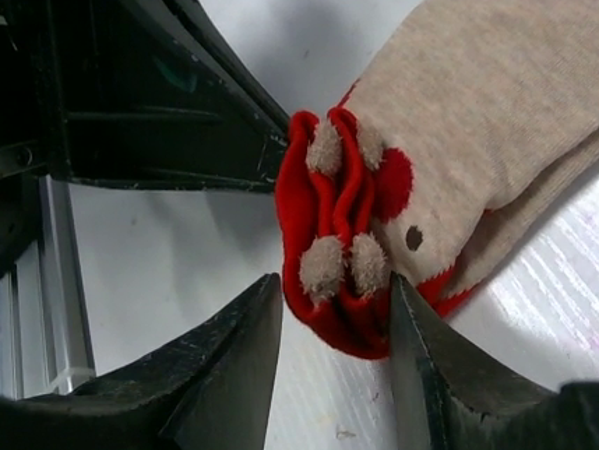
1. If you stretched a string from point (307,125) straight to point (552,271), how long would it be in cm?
8.4 cm
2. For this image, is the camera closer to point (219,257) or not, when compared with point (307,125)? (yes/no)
no
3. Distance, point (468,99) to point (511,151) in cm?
2.2 cm
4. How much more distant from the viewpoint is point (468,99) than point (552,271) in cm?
2.0 cm
